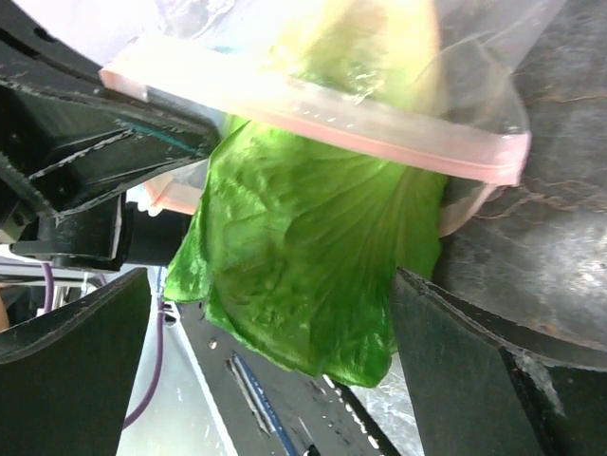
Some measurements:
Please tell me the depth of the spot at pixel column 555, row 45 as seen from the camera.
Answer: 6.5in
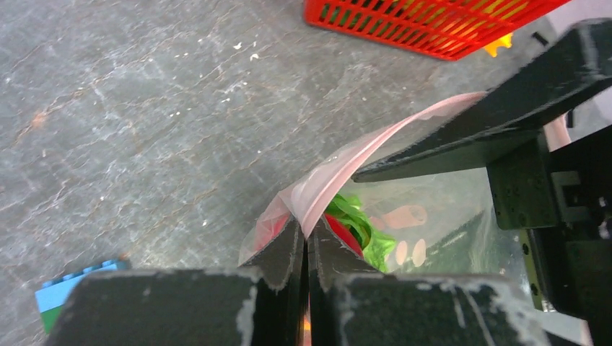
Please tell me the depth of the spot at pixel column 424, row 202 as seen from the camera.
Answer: 17.2in
